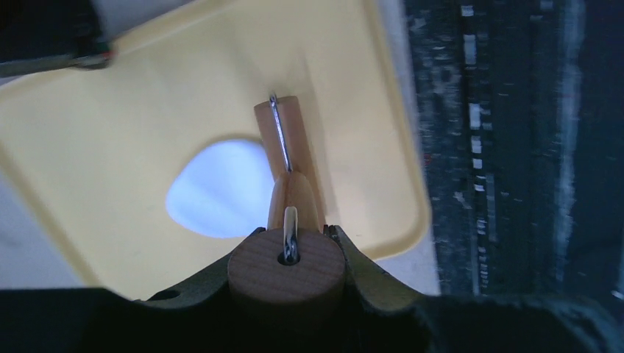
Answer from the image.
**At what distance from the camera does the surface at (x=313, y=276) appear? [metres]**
about 0.086 metres

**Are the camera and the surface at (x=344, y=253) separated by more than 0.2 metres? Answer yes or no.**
no

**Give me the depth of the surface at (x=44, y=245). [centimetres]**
about 28.4 centimetres

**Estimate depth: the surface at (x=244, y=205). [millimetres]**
about 254 millimetres

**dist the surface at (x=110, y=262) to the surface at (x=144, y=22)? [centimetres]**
about 21.1 centimetres

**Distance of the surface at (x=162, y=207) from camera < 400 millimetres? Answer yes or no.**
yes

